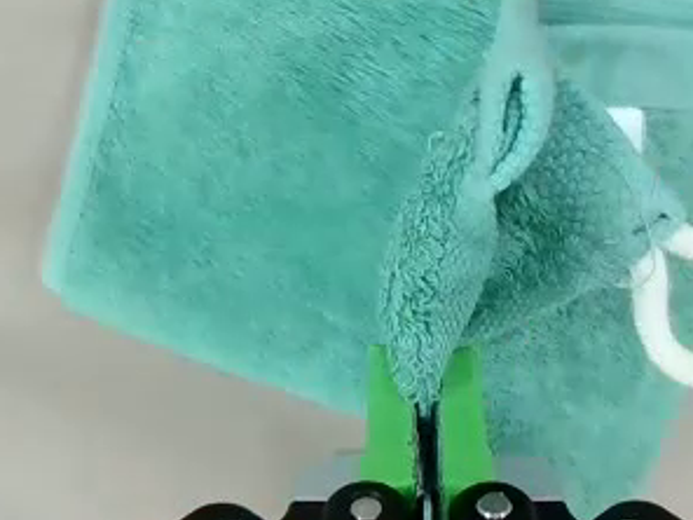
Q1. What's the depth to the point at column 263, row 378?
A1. 0.285 meters

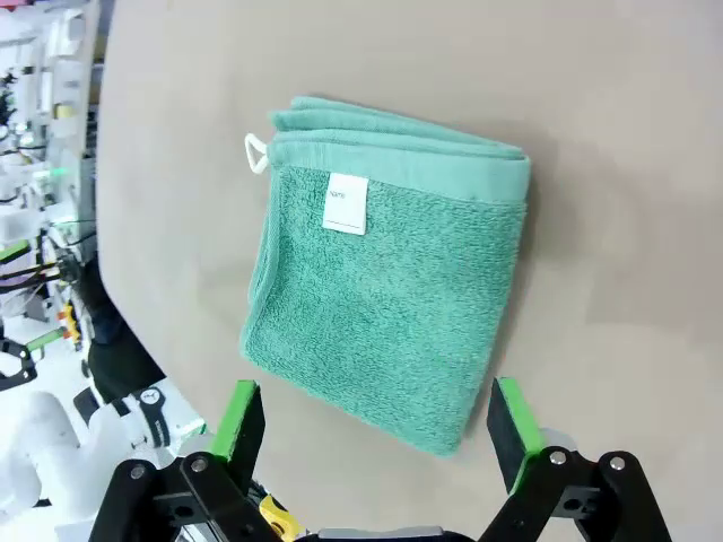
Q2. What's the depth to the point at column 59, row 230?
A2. 1.331 meters

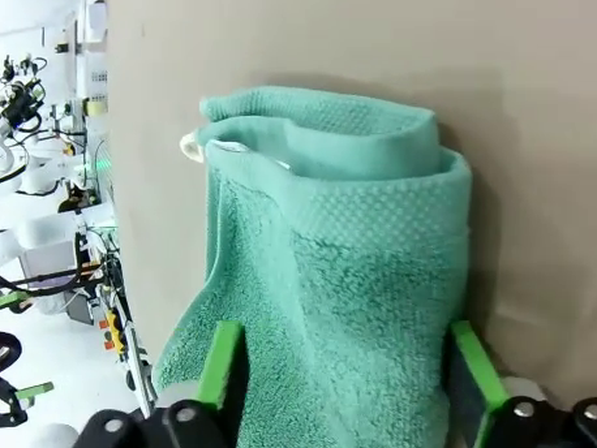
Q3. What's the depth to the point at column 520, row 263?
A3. 0.123 meters

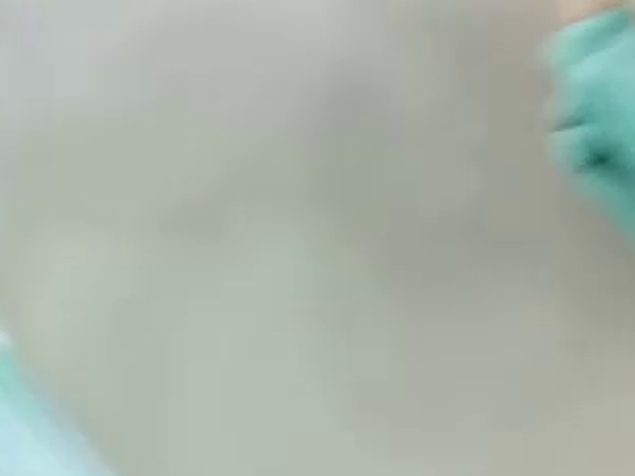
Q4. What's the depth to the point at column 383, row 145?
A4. 0.542 meters

